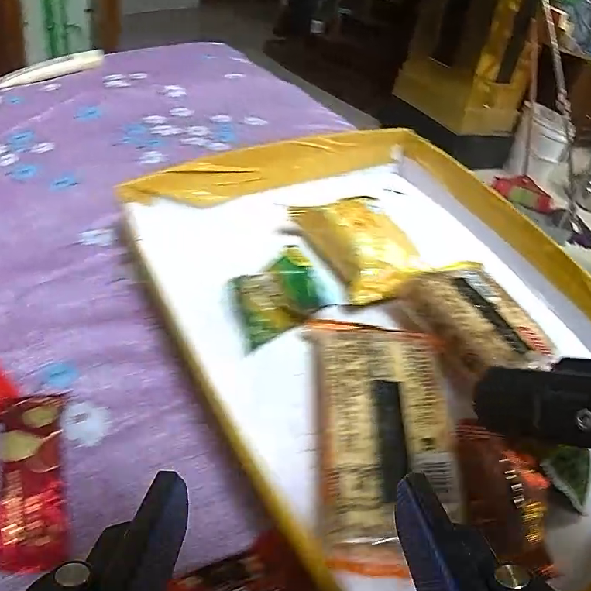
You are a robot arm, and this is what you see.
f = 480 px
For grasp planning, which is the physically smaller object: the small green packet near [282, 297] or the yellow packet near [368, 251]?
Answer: the small green packet
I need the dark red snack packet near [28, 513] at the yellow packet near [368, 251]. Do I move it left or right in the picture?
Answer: right
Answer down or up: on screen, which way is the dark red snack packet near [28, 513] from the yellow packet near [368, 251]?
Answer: down
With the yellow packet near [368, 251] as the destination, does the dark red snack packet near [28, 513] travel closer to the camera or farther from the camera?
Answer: farther
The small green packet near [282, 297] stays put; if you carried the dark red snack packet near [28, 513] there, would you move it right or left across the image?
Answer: right
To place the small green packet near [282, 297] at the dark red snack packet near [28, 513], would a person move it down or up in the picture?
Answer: down
